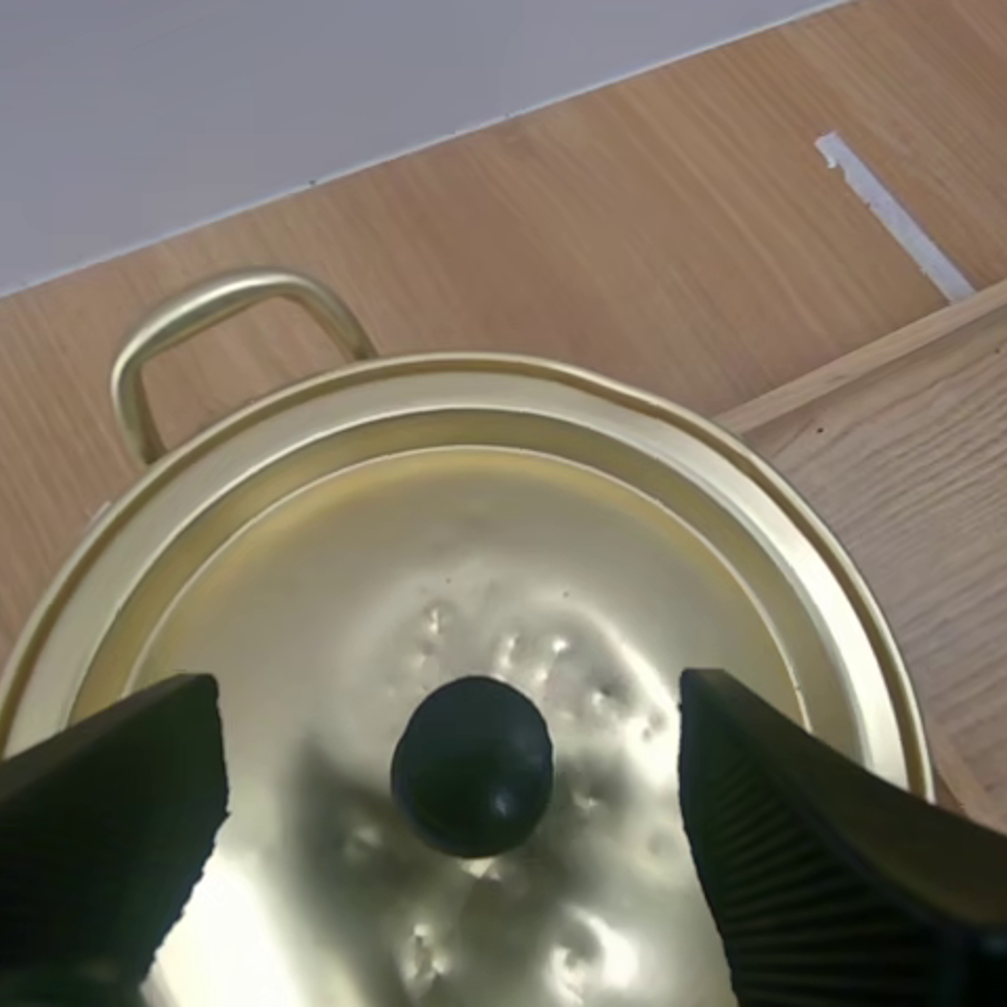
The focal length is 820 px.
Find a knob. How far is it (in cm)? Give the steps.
Position in the image: (470, 764)
Opposite edges: (436, 849), (515, 689)
Size in pixels = sqrt((515 - 436)^2 + (849 - 689)^2) = 178 px
True size ≈ 2.8 cm
Depth = focal length * true size / size in pixels = 820 * 2.8 / 178 = 12.9 cm
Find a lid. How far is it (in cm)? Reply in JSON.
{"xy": [565, 556], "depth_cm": 16.4}
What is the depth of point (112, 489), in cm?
23.6
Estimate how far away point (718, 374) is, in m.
0.271
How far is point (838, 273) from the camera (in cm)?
29.2
